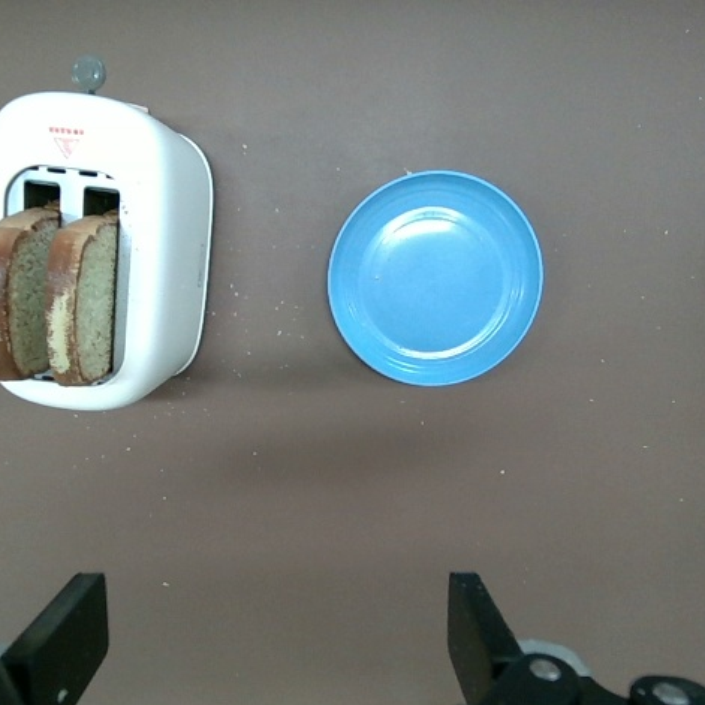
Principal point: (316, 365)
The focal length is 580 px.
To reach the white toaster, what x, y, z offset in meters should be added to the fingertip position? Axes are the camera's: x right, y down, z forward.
(-0.094, -0.162, 0.247)
